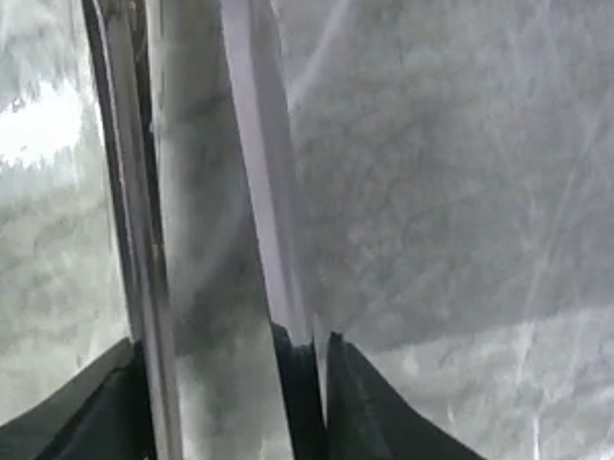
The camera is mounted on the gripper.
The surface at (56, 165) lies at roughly 12.9cm from the camera.
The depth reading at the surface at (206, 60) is 12.1cm.
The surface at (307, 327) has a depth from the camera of 14.1cm.
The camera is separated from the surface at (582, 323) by 15.4cm.
